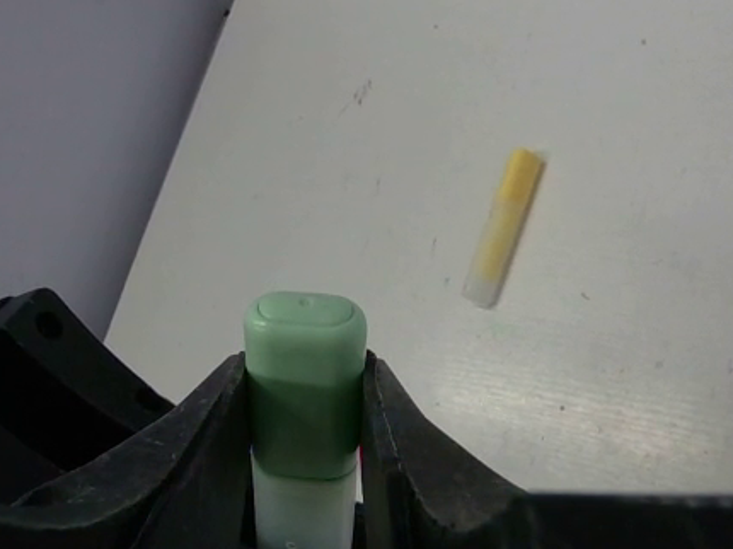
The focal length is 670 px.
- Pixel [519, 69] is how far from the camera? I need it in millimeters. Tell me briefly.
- About 544 millimetres from the camera.
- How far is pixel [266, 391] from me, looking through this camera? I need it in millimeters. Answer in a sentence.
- I'd estimate 132 millimetres.
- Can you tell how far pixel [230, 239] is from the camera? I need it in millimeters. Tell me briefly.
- About 660 millimetres.
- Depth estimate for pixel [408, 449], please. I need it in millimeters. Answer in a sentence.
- I'd say 93 millimetres.
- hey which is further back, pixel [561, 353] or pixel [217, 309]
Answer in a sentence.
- Pixel [217, 309] is the farther one.
